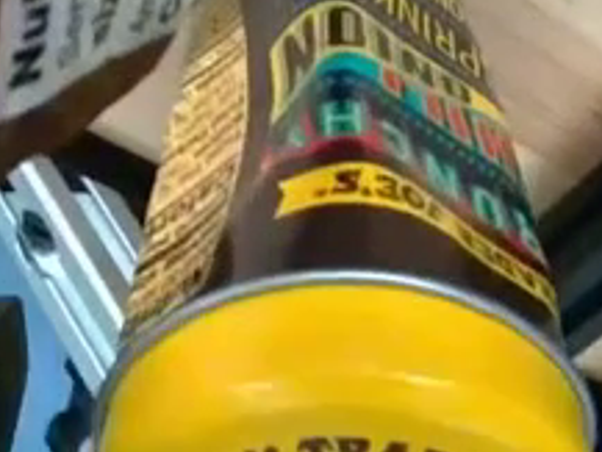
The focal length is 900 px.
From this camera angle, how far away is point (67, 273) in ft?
0.59

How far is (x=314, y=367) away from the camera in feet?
0.24

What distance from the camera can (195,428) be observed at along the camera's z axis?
77 millimetres

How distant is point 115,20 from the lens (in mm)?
62

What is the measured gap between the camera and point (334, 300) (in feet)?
0.26

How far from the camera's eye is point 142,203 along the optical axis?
0.19 m

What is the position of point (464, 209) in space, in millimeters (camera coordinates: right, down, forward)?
(16, -2, 90)

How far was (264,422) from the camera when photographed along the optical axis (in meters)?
0.07

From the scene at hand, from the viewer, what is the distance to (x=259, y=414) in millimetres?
75

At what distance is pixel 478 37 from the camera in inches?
6.71
